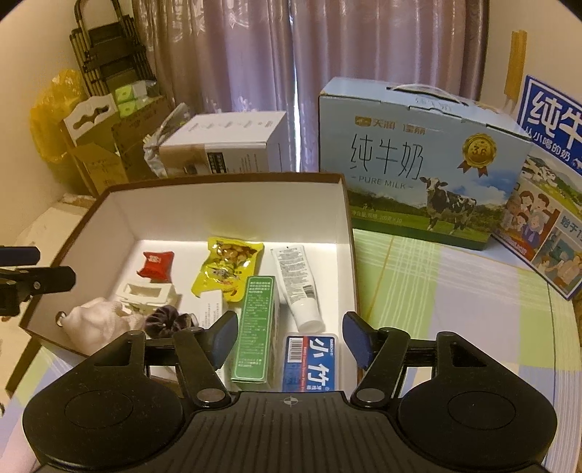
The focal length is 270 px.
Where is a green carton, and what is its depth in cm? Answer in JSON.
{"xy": [256, 320], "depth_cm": 24.7}
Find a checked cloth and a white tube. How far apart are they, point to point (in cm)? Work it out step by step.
Checked cloth: pixel (455, 309), depth ≈ 29.0 cm
White tube: pixel (295, 277), depth ≈ 33.0 cm
Gap in the image plane ≈ 20.4 cm
Depth gap = 33.0 - 29.0 = 4.0 cm
Total distance = sqrt(gap in the image plane^2 + depth gap^2) = sqrt(20.4^2 + 4.0^2) = 20.8 cm
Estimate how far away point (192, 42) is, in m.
1.050
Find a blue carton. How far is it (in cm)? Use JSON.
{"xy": [309, 360], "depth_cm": 23.7}
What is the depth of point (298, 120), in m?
1.245
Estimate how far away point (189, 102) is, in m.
1.312
